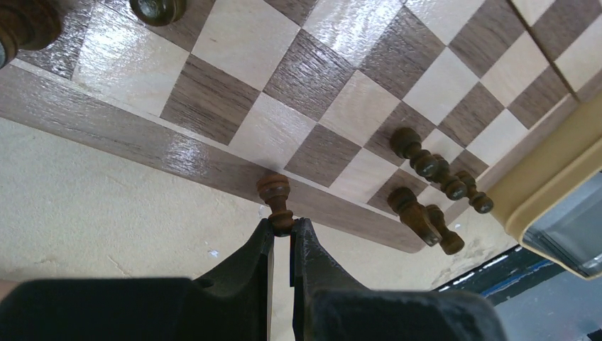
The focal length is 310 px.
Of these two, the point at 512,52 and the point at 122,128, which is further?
the point at 512,52

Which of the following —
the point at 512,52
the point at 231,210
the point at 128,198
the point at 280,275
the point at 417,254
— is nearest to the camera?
the point at 512,52

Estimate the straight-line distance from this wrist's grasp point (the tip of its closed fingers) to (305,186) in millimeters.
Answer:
26

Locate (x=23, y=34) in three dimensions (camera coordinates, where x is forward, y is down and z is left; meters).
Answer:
(0.085, -0.039, 0.079)

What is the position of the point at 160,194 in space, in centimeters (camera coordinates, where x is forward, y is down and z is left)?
(17.4, 1.2, 8.3)

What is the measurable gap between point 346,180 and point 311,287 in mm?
139

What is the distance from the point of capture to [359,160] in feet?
0.538

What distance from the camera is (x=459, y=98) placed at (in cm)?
15.5

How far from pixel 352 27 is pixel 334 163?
66mm

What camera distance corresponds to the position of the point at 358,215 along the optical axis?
0.192 m

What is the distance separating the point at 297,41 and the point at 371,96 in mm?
44

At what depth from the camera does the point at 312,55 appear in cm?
12.3

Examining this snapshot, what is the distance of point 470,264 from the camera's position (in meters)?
0.330

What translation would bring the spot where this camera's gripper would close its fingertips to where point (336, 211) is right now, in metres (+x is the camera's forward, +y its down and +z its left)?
(0.036, -0.002, -0.026)

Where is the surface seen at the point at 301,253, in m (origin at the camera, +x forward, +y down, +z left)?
(0.096, 0.025, 0.001)

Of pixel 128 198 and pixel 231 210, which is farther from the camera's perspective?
pixel 231 210

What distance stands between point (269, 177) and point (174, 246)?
9.9 centimetres

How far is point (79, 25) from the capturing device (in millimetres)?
98

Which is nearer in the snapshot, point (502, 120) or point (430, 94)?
point (430, 94)

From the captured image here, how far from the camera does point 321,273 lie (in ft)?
0.263

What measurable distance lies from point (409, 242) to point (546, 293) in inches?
14.03

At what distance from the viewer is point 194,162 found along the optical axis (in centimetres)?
13.9

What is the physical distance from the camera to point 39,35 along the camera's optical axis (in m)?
0.090

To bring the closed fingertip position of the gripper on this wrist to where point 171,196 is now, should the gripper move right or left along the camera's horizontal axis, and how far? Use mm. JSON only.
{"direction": "left", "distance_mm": 70}

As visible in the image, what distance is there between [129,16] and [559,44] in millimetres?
192

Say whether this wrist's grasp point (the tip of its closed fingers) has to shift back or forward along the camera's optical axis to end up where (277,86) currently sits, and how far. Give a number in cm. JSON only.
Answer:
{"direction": "back", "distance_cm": 2.1}

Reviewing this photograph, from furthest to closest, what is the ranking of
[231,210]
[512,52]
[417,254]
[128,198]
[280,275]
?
[417,254] → [280,275] → [231,210] → [128,198] → [512,52]
